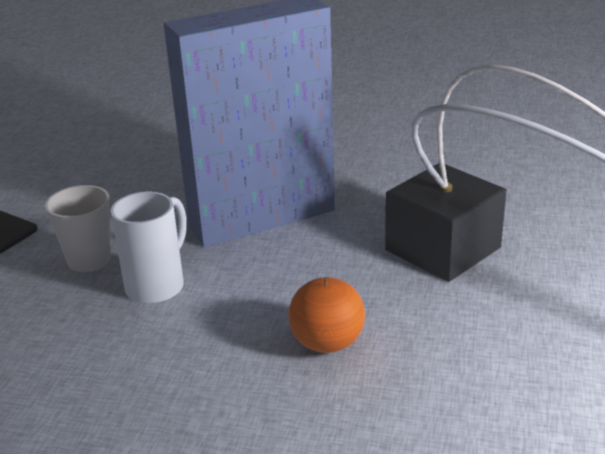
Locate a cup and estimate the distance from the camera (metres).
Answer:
(84, 230), 1.063 metres

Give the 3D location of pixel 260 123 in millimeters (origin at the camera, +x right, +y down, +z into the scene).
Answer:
(-51, -126, 1088)

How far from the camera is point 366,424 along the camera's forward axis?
34.01 inches

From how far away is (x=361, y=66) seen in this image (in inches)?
64.16

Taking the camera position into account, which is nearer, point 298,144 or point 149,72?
point 298,144

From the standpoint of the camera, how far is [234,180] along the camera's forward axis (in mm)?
1111

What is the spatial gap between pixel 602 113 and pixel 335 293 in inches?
12.60

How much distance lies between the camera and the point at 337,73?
5.274 ft

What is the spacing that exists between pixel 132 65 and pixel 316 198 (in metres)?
0.657

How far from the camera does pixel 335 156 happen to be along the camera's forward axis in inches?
52.60

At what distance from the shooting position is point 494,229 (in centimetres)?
108.1

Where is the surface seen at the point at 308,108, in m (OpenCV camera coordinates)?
(0.008, -0.147, 1.109)

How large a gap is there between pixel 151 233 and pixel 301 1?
334 mm

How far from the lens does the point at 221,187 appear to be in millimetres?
1107

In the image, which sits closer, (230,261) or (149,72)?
(230,261)

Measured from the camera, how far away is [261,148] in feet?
3.629

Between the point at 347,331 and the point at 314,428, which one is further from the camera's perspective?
the point at 347,331

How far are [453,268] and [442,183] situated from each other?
10.2 centimetres
